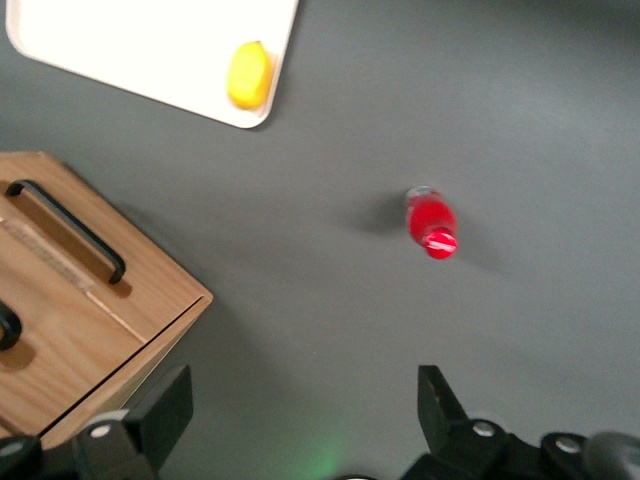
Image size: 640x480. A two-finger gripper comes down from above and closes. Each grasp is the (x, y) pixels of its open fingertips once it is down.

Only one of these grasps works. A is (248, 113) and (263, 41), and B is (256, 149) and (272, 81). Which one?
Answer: A

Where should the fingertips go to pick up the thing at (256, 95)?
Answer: [[224, 77], [282, 87]]

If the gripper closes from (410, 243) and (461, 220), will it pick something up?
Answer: Yes

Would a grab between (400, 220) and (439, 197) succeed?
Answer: No

